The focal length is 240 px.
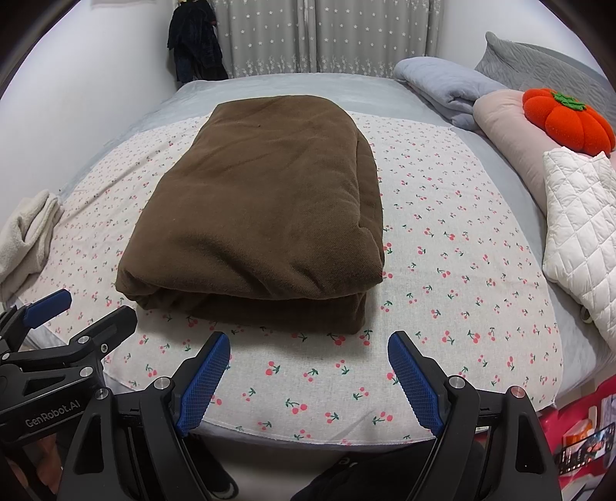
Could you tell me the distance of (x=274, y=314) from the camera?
231mm

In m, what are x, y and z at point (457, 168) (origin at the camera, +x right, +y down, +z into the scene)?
(0.320, -0.216, 0.402)

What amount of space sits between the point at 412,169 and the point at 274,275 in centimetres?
36.9

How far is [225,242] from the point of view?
0.172 meters

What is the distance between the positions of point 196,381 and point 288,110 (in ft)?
1.100

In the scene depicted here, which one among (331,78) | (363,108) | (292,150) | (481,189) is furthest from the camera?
(331,78)

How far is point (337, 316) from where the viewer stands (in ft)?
0.729

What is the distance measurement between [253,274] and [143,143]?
726mm

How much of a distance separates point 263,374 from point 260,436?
60mm

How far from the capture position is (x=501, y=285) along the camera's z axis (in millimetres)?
244

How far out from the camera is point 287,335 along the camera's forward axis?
0.223m

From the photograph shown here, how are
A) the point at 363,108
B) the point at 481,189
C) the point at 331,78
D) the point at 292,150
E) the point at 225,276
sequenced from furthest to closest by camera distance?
the point at 331,78, the point at 363,108, the point at 481,189, the point at 292,150, the point at 225,276

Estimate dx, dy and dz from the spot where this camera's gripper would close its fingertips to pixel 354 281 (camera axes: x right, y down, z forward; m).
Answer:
(0.030, -0.028, 0.034)

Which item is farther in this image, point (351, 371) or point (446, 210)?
point (446, 210)

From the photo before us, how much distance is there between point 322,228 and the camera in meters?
0.170

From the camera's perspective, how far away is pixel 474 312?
226mm

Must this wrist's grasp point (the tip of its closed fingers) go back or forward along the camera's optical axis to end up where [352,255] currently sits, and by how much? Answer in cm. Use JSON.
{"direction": "forward", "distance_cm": 3.0}

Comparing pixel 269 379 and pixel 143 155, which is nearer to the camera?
pixel 269 379

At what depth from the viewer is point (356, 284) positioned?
16.4 cm

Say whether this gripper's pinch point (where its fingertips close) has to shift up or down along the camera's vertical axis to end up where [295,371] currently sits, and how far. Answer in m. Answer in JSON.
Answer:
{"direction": "down", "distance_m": 0.057}

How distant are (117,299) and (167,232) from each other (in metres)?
0.169

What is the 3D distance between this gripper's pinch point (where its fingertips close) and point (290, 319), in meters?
0.105

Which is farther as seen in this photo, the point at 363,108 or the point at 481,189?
the point at 363,108

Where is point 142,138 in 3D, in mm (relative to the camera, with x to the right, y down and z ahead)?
(-570, -449, 573)

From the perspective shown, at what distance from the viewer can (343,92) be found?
705mm

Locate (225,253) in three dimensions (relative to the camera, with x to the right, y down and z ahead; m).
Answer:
(-0.063, -0.012, 0.172)

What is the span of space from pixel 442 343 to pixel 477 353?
0.159 ft
